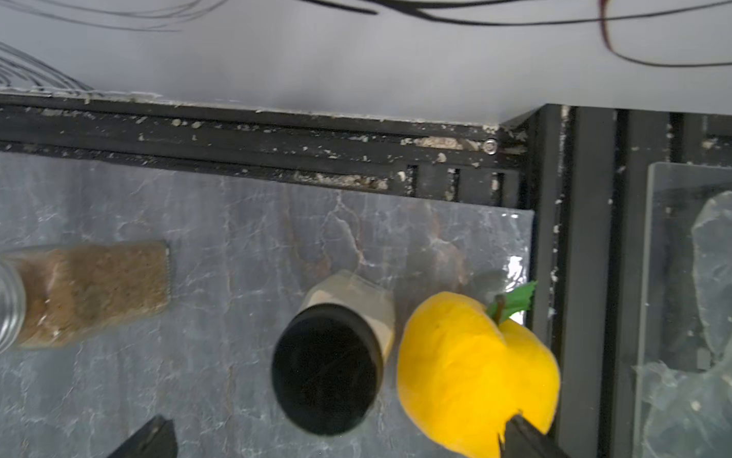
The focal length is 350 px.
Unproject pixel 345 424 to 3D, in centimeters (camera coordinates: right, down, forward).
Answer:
(-0.8, 6.7, 13.3)

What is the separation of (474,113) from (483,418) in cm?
17.9

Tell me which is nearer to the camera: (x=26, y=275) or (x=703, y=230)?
(x=26, y=275)

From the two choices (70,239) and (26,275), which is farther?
(70,239)

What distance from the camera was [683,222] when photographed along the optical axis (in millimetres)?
216

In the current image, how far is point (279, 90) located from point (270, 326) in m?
0.16

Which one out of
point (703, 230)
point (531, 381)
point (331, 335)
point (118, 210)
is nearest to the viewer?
point (331, 335)

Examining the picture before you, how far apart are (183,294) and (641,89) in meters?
0.31

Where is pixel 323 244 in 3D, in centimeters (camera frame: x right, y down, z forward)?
(-3.0, 0.9, 23.9)

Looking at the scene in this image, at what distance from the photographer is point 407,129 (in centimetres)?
27.7

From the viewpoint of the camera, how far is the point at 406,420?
0.24 metres

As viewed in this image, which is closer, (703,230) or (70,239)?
(703,230)

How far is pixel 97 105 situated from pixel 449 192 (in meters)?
0.33

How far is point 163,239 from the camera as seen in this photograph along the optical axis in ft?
0.82

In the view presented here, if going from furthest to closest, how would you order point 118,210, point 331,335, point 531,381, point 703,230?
point 118,210, point 703,230, point 531,381, point 331,335

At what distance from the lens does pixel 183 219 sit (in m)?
0.25

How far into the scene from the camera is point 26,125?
29.9cm

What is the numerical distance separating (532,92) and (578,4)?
8.2 cm

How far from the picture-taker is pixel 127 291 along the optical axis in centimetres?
20.5

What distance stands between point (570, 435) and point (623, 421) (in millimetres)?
30

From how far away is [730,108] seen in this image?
209mm

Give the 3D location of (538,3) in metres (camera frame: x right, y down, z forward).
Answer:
(0.065, -0.080, 0.130)

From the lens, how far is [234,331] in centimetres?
24.5
